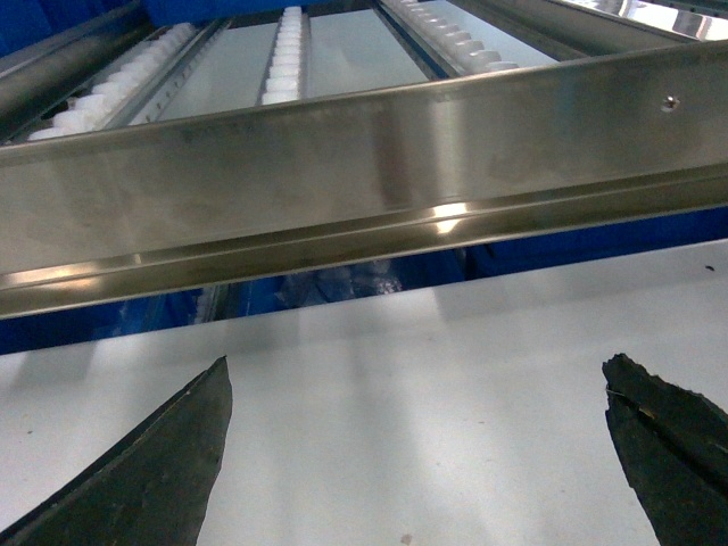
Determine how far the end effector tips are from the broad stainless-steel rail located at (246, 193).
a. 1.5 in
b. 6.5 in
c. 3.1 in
b
